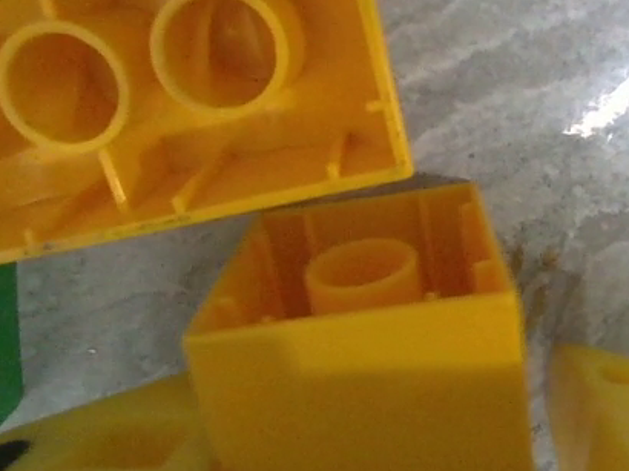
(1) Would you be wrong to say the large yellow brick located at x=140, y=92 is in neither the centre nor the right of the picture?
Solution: no
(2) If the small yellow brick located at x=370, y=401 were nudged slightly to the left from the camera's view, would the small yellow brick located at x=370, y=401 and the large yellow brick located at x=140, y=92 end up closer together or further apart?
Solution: closer together
